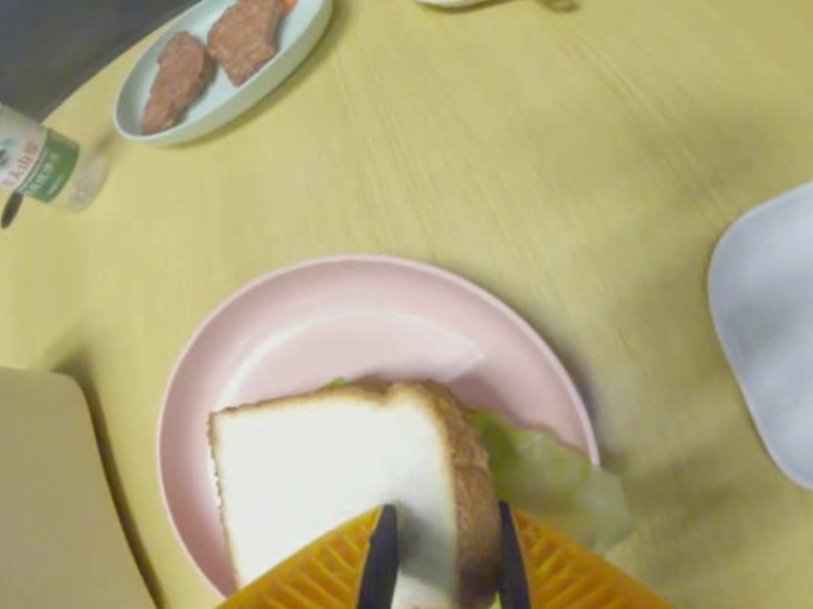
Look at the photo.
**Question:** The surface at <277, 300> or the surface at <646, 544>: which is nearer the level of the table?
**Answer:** surface at <646, 544>

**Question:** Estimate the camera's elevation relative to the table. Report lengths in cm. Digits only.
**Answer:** 21.3

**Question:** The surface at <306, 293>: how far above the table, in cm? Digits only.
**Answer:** 2.3

